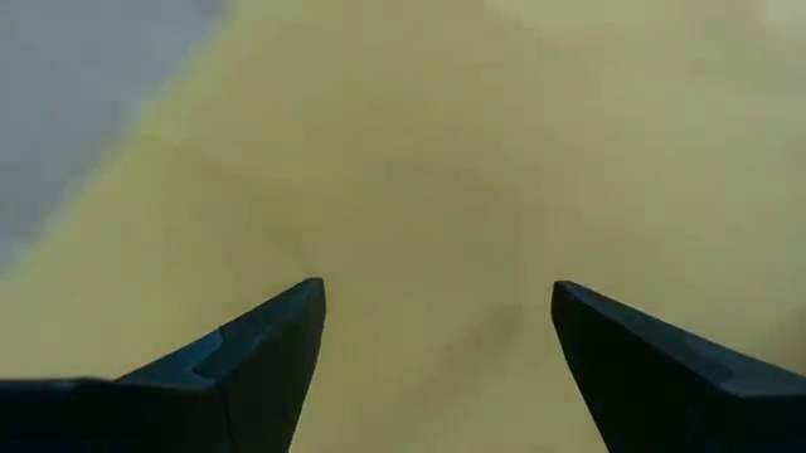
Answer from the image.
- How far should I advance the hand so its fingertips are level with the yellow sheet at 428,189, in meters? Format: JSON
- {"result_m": 0.013}
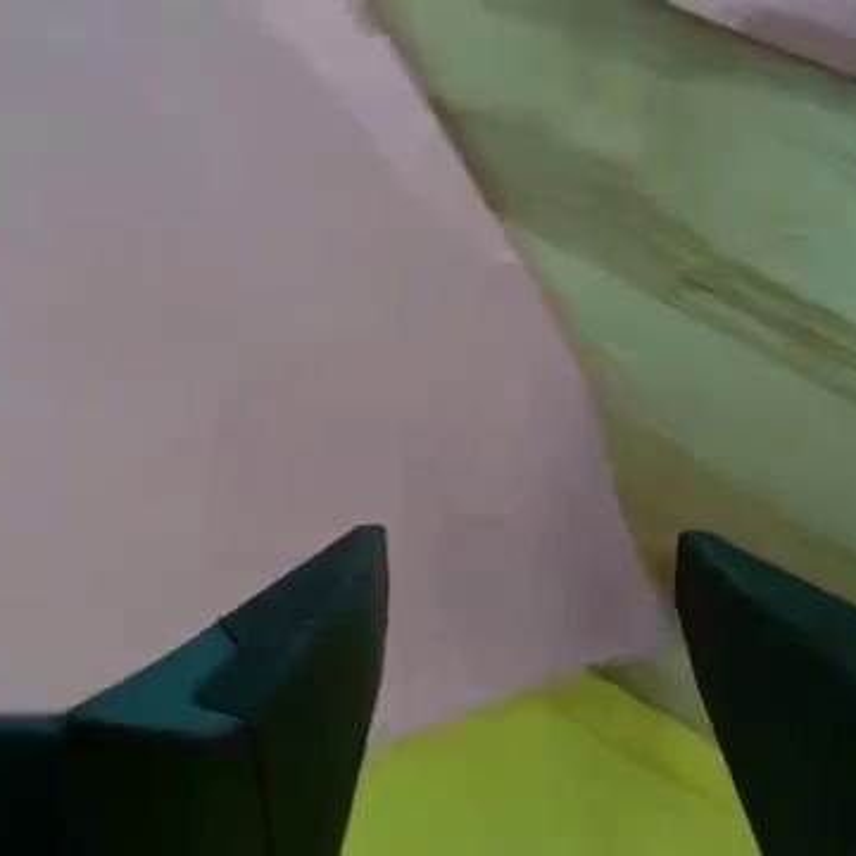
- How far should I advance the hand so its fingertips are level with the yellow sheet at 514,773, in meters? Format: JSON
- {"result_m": 0.009}
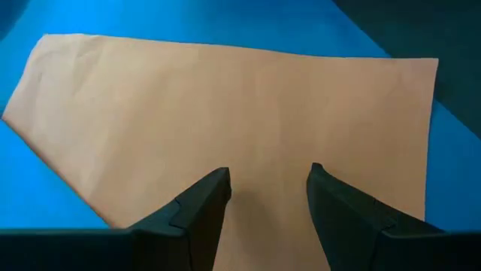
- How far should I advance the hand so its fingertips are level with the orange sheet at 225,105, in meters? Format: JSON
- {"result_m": 0.032}
